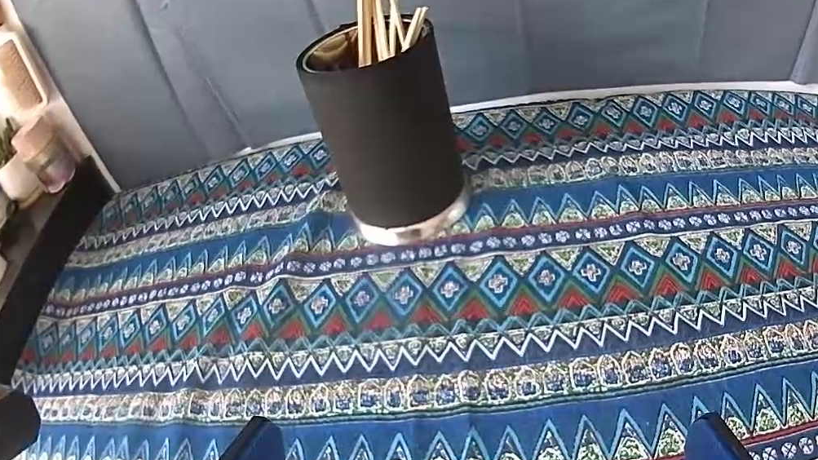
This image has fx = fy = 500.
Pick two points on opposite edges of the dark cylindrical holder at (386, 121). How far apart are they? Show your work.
True size ~ 10.1 cm
Opposite edges: (326, 145), (451, 118)
Size in the image = sqrt((451 - 326)**2 + (145 - 118)**2) = 128 px
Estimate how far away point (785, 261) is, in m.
0.363
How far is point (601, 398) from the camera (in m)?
0.316
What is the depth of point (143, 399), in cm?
35.6
